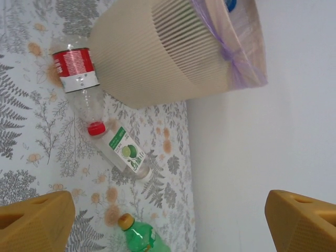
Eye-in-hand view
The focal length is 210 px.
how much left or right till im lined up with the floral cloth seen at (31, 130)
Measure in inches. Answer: Maybe 8.6 inches to the left.
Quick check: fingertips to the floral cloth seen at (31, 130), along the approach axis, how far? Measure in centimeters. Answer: That'd be 21.9 centimeters.
